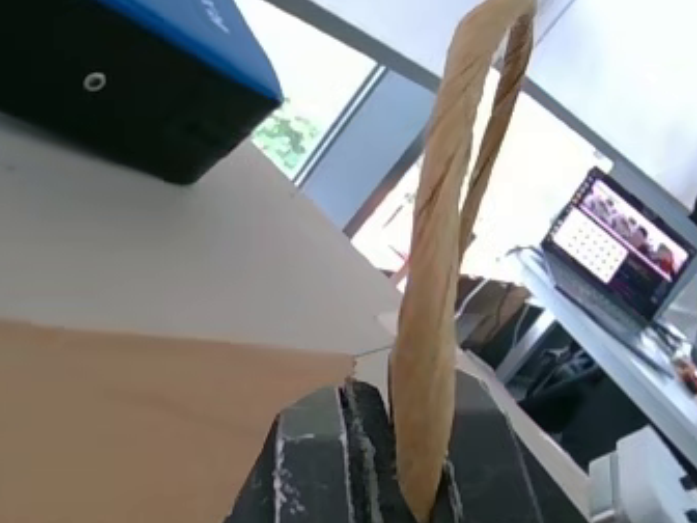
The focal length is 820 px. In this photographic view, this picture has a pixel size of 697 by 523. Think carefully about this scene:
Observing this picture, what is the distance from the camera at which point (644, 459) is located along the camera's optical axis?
0.31 m

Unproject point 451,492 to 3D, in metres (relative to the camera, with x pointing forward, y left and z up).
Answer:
(0.064, -0.008, -0.018)

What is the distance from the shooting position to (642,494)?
291 mm

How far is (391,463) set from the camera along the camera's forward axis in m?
0.07

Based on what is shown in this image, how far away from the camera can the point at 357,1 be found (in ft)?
4.25

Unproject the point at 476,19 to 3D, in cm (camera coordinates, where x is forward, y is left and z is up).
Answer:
(7.8, -1.1, 2.2)

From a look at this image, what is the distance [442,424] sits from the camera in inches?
2.66

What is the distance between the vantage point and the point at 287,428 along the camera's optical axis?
0.237 feet

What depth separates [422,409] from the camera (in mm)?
67

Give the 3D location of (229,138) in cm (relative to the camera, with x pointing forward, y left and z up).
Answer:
(59.7, 8.6, 8.8)

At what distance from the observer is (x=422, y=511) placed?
6.5 cm

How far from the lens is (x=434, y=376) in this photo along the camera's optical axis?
68 millimetres
